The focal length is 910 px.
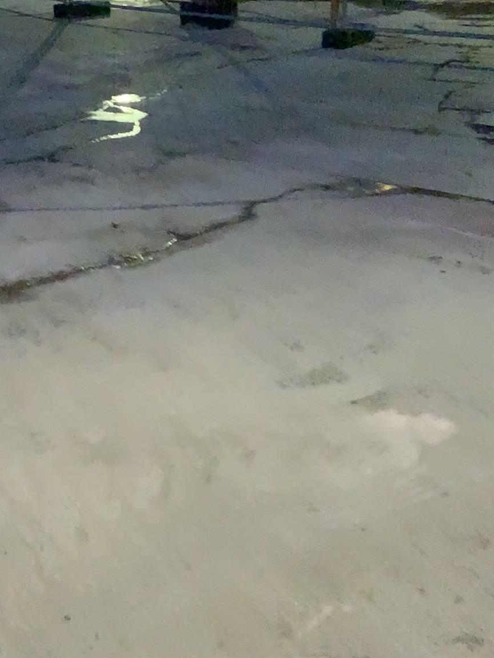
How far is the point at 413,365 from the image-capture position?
3029mm

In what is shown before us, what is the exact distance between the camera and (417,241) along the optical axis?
4.10 metres

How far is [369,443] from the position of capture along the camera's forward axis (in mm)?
2618

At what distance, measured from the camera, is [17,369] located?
2.97 m

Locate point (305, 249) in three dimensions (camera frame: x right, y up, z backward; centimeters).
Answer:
(26, 35, -400)

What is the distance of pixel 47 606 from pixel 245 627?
1.43 feet

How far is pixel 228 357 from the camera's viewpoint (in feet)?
10.1

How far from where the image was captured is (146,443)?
8.57 ft

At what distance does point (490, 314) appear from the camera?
340cm

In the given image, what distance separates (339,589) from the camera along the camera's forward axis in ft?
6.78

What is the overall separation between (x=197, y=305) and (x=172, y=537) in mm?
1371

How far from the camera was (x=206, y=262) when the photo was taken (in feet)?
12.7

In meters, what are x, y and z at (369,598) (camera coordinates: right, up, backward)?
(0.27, -0.60, -2.04)

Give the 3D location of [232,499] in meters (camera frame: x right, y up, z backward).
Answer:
(-0.04, -0.44, -2.38)
